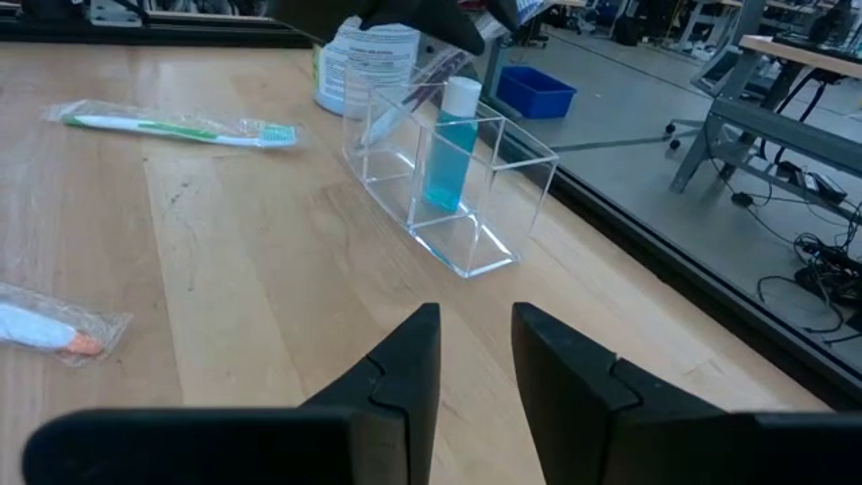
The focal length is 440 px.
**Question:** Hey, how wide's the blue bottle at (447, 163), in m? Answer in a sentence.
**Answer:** To fit around the blue bottle at (447, 163), the fingers should spread 0.03 metres.

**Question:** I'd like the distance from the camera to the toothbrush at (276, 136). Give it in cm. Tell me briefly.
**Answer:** The depth of the toothbrush at (276, 136) is 37 centimetres.

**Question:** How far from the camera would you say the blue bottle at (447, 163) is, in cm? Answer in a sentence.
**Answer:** From where the picture was taken, the blue bottle at (447, 163) is about 31 centimetres away.

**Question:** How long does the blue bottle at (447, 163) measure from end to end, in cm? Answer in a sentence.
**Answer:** In the real world, the longest dimension of the blue bottle at (447, 163) is about 10 centimetres.

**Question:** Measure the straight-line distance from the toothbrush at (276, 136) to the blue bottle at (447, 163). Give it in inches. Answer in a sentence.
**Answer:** The Euclidean distance from the toothbrush at (276, 136) to the blue bottle at (447, 163) measures 6 inches.

